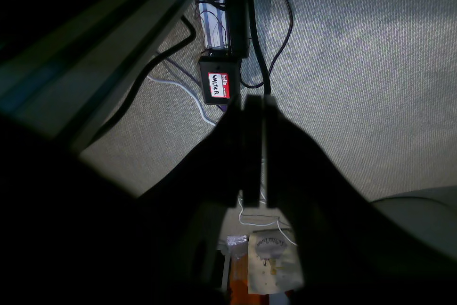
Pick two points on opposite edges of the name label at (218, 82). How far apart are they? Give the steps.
Actual size ≈ 6.8 cm
Edge pixels: (218, 72), (219, 97)
Size in the image = √((219 − 218)² + (97 − 72)²) = 25 px
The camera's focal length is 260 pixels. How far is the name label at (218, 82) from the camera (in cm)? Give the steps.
Distance from the camera = focal length × actual size ÷ size in the image = 260 × 6.8 ÷ 25 = 70.7 cm
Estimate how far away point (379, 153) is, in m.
0.901
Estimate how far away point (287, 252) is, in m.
1.293
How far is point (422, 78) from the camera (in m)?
0.696
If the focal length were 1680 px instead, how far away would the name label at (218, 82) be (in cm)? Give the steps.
Distance from the camera = focal length × actual size ÷ size in the image = 1680 × 6.8 ÷ 25 = 457.0 cm
